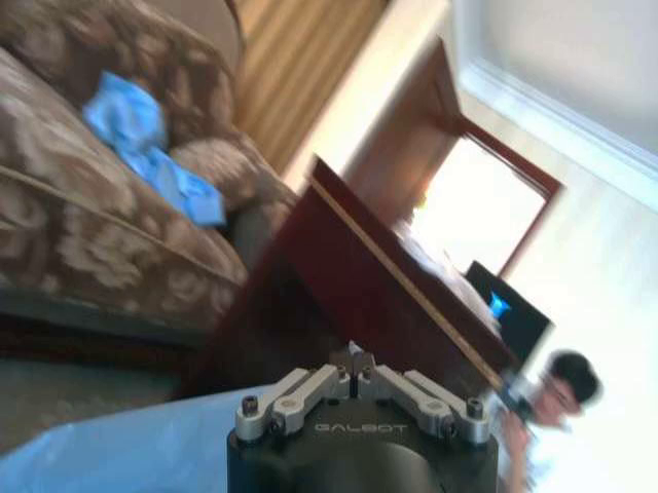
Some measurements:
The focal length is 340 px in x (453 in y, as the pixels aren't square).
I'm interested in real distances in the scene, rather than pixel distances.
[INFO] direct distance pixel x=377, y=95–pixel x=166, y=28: 6.7ft
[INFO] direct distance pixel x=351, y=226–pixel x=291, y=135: 9.5ft
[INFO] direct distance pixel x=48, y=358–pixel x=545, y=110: 11.7ft
